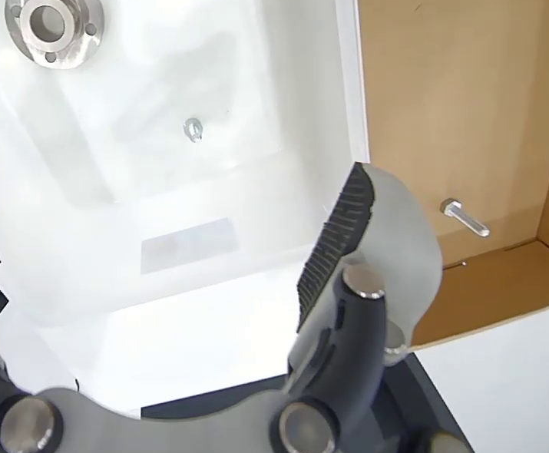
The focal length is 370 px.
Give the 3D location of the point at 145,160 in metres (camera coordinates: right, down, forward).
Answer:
(-0.093, -0.046, 0.250)

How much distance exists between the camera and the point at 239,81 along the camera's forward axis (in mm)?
234

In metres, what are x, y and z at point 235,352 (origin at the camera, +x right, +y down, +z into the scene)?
(-0.047, 0.136, 0.417)

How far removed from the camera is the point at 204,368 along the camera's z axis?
0.423m

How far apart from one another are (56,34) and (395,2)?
205 millimetres

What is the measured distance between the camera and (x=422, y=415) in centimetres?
8.8

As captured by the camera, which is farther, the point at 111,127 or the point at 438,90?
the point at 438,90

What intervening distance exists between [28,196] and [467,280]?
38.6 centimetres

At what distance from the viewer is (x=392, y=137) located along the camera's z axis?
294 mm

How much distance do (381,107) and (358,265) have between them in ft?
0.696

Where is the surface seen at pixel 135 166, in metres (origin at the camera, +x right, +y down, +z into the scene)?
(-0.101, -0.042, 0.251)

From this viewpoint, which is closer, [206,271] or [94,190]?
[206,271]

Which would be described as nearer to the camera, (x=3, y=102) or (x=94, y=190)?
(x=3, y=102)

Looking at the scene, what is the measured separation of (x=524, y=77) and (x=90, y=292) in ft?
1.099

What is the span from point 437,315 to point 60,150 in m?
0.337

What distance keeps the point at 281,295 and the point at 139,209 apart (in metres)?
0.168

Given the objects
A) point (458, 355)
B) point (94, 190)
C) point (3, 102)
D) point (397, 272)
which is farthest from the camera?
point (458, 355)

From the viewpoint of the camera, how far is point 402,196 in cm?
10.9

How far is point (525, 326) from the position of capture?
1.438m

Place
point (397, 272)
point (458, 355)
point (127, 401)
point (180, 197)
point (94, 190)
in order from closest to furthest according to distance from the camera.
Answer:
point (397, 272), point (94, 190), point (180, 197), point (127, 401), point (458, 355)

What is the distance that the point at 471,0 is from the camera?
0.247 meters

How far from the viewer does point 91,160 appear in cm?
23.8

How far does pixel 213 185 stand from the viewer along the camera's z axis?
279mm
